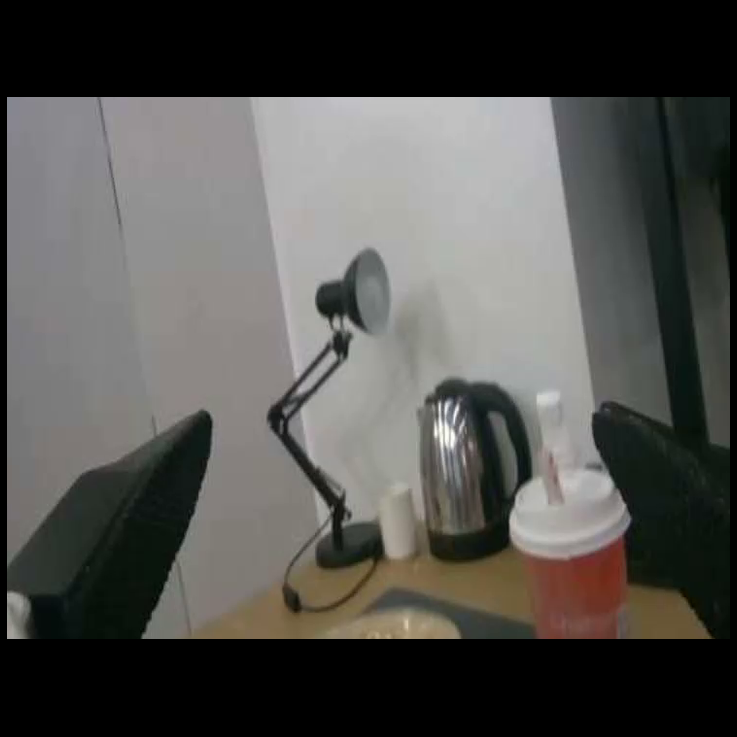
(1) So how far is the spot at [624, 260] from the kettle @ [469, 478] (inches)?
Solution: 16.0 inches
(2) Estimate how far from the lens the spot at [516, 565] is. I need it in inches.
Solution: 30.5 inches
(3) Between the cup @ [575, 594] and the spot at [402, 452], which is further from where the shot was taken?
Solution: the spot at [402, 452]
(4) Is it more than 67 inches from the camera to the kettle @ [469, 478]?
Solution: no
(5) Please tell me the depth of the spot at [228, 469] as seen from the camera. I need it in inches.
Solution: 52.2 inches
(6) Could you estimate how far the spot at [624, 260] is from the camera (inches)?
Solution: 33.4 inches
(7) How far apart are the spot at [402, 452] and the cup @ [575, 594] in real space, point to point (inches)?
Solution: 30.8 inches
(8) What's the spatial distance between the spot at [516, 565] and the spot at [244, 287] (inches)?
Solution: 36.8 inches
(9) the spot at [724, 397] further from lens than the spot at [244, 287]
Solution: no
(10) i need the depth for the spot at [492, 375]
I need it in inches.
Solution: 35.7 inches
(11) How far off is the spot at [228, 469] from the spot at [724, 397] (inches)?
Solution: 49.0 inches
